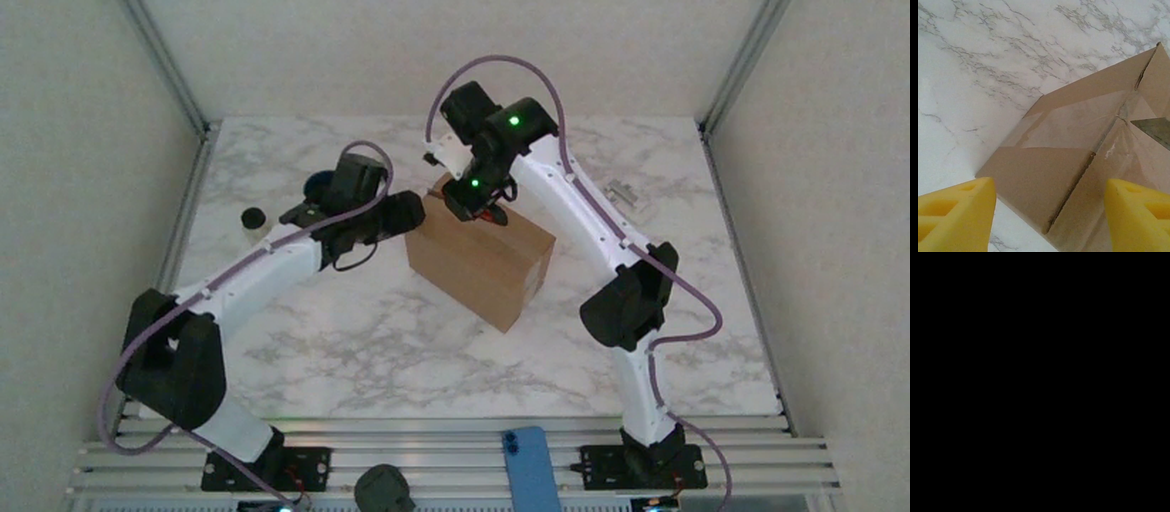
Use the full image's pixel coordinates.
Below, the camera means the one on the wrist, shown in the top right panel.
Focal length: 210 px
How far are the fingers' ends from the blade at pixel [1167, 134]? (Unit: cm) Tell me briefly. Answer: Close to 5.9cm.
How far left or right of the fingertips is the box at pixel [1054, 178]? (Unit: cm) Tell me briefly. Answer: Roughly 0.2cm right for the box at pixel [1054, 178].
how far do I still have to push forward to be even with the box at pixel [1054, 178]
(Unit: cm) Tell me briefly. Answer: Roughly 0.8cm ahead of the tips.
